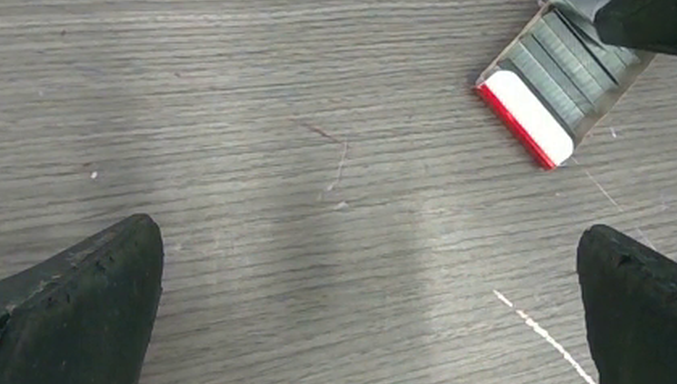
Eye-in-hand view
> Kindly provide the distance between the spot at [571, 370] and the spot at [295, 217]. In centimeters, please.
The direct distance between the spot at [571, 370] and the spot at [295, 217] works out to 10.8 centimeters.
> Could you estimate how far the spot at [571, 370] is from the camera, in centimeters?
In camera coordinates, the spot at [571, 370] has a depth of 23.4 centimeters.
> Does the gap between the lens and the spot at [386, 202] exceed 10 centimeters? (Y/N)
Y
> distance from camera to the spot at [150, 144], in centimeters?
The spot at [150, 144] appears at a camera distance of 20.2 centimeters.
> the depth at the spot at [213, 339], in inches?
The spot at [213, 339] sits 8.0 inches from the camera.
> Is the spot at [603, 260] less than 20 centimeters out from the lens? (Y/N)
Y
